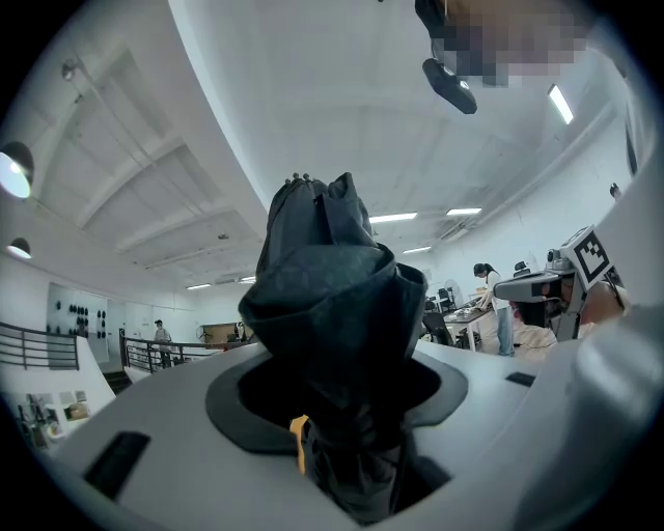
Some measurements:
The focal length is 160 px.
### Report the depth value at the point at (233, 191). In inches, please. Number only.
35.4

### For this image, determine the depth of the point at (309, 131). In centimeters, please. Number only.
194.3

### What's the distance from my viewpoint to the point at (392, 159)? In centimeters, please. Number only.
258.2

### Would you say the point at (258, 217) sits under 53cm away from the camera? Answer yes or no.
No.

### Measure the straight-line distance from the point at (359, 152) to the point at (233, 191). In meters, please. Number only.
2.386

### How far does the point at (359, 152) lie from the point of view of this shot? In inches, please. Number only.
95.1

